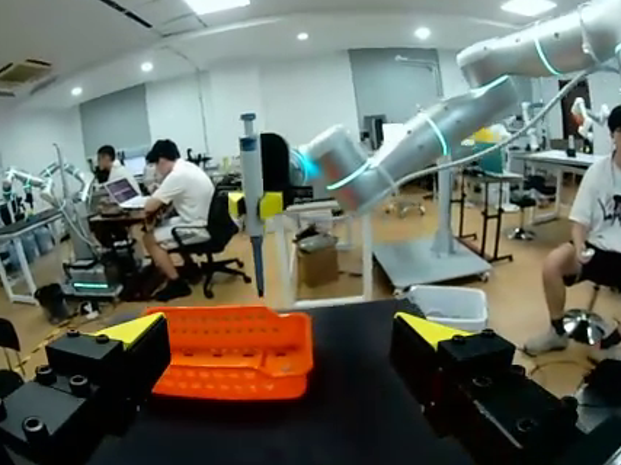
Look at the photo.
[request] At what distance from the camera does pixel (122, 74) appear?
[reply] 3.66 m or so.
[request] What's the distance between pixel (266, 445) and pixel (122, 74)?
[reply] They're about 5.13 m apart.
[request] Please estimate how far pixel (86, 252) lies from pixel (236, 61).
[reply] roughly 3.79 m
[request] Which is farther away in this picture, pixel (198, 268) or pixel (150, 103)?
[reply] Pixel (150, 103) is more distant.
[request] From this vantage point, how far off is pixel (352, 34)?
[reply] Depth: 3.78 m.
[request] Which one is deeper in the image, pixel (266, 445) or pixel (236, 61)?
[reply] I think pixel (236, 61).
